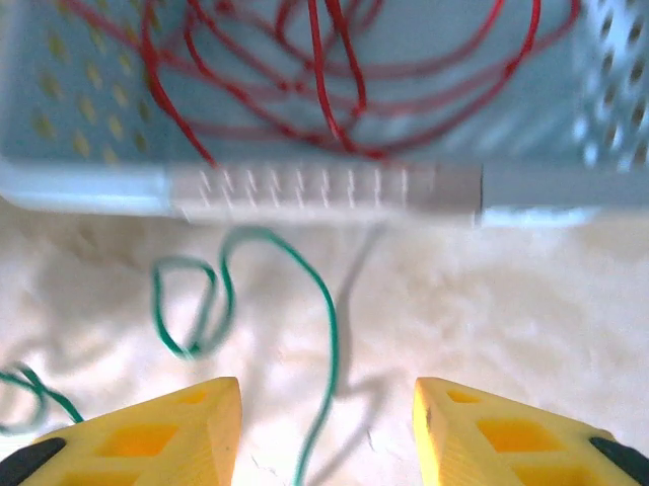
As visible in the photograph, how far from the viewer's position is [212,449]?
7.1cm

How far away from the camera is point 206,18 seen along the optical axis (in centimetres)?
19.9

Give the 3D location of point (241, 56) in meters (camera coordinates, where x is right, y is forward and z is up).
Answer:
(-0.042, 0.199, 0.096)

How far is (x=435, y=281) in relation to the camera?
0.170 meters

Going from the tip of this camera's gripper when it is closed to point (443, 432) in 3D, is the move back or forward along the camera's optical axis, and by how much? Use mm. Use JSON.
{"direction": "back", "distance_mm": 20}

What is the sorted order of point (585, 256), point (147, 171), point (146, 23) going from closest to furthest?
point (147, 171) < point (585, 256) < point (146, 23)

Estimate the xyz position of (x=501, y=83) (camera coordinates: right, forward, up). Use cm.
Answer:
(7.8, 17.5, 7.3)

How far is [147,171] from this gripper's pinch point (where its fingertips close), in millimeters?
76

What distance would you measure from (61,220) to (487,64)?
0.746 feet

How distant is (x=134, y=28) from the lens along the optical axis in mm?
175

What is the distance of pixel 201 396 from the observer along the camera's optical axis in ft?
0.260

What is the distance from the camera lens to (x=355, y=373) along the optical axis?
6.70 inches

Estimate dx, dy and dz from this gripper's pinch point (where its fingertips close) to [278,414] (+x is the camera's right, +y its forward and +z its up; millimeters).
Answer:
(-21, 80, -38)

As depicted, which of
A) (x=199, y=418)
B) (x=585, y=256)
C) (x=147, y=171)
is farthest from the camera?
(x=585, y=256)

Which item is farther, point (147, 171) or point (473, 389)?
point (147, 171)

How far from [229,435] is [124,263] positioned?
0.476 feet

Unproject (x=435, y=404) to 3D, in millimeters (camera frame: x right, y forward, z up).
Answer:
(22, 77, -31)

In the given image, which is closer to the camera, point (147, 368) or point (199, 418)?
point (199, 418)

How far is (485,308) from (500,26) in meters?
0.128

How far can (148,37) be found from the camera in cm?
18.3

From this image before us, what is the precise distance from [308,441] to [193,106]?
0.167 m

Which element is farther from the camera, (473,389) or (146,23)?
(146,23)

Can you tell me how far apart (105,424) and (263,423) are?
116 millimetres

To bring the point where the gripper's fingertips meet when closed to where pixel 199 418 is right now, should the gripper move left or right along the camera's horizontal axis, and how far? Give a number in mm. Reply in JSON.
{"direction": "left", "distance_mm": 23}

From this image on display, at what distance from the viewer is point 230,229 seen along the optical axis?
192 mm

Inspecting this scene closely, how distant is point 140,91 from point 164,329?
0.111 m

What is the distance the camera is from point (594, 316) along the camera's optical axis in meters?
0.156
